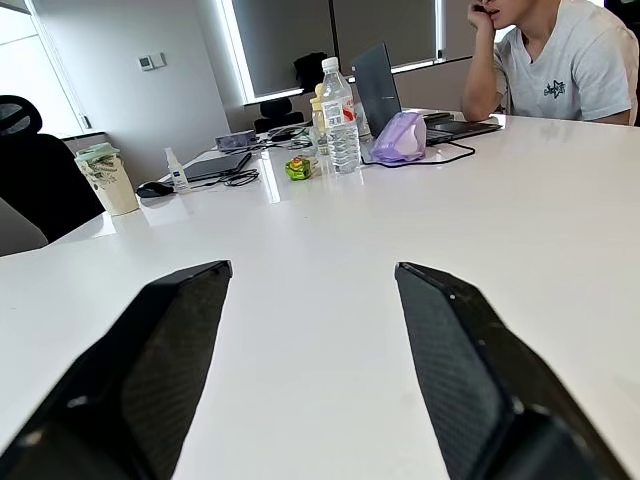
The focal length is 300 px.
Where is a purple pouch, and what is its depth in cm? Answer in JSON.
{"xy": [400, 137], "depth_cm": 62.4}
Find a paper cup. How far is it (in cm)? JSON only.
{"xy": [106, 178], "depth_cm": 67.1}
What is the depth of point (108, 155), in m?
0.665
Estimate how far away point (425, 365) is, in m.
0.079
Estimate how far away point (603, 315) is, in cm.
21.0
